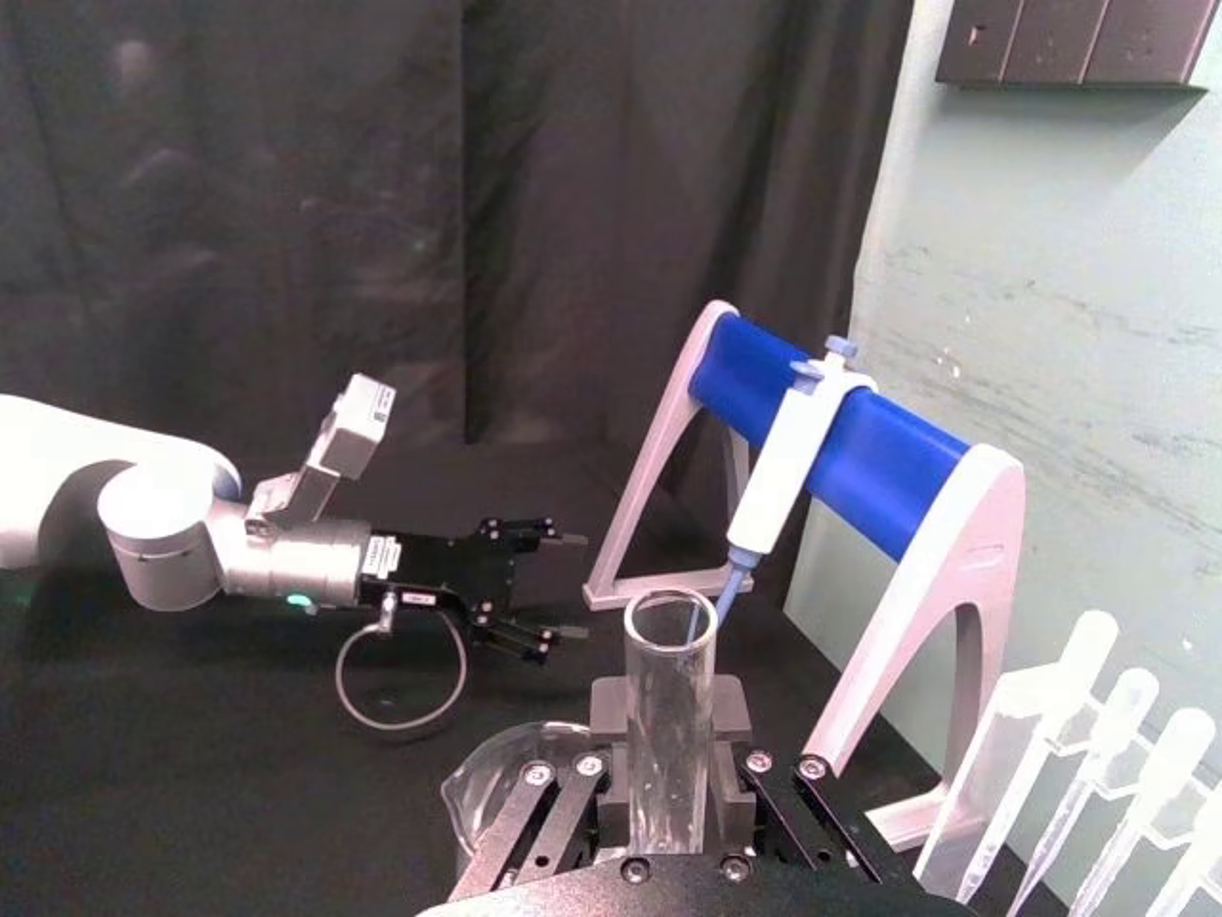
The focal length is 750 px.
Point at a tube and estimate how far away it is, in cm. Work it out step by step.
Location: (669, 667)
Edge pixels: (627, 721), (711, 721)
Apparent span = 711 - 627 = 84 px
Real span ≈ 1.6 cm
Depth = focal length × real span / apparent span = 750 × 1.6 / 84 = 14.3 cm
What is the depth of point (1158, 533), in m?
0.655
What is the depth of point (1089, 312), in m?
0.699
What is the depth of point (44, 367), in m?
0.748
